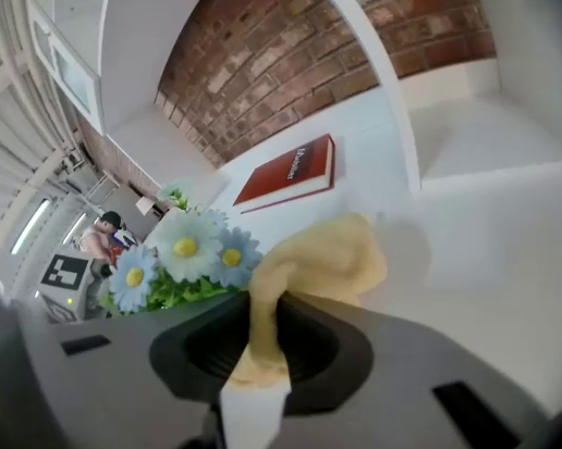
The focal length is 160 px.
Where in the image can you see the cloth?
[318, 254]

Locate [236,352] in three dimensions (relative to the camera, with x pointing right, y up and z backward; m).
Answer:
(-0.025, -0.080, -0.086)

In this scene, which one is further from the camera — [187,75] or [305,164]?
[187,75]

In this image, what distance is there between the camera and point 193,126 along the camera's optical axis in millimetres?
616

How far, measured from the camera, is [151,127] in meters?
0.481

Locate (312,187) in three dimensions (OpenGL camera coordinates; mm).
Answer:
(58, 67, -297)

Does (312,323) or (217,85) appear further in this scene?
(217,85)

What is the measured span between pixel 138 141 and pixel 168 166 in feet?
0.511

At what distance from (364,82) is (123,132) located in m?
0.806

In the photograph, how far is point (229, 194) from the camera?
24.43 inches

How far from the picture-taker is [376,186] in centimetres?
23.3

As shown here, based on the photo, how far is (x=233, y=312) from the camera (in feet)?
0.272

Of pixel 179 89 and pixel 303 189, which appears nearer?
pixel 303 189

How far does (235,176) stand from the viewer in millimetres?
682

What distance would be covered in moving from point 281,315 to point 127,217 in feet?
8.772

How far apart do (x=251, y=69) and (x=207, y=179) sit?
484mm

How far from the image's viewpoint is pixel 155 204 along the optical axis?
79.42 inches

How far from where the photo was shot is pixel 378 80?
0.290 metres

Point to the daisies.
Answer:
[181, 252]
